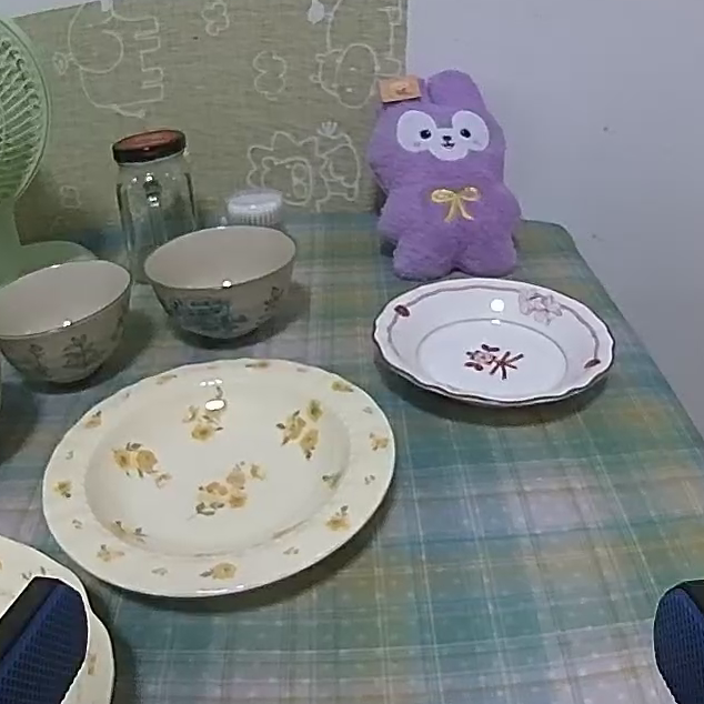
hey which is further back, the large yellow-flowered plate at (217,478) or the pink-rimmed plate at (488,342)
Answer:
The pink-rimmed plate.
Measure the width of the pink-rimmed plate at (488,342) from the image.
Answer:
174 mm.
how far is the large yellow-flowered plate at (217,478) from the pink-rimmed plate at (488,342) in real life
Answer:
238 mm.
